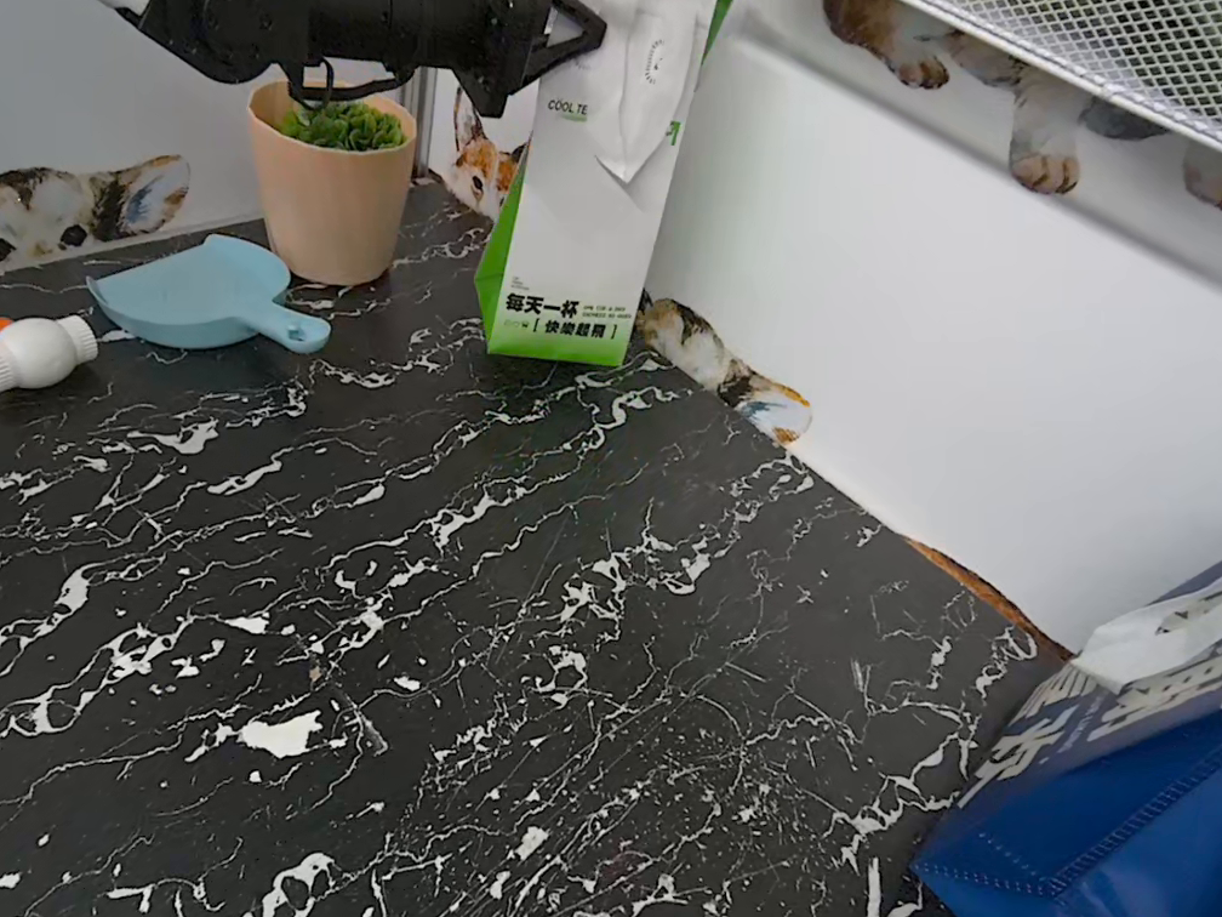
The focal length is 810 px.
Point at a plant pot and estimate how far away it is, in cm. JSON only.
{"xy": [333, 192], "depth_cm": 64.9}
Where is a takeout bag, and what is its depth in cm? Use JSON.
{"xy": [1191, 763], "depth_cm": 34.4}
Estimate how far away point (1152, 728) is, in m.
0.348
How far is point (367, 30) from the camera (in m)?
0.427
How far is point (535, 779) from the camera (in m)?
0.446
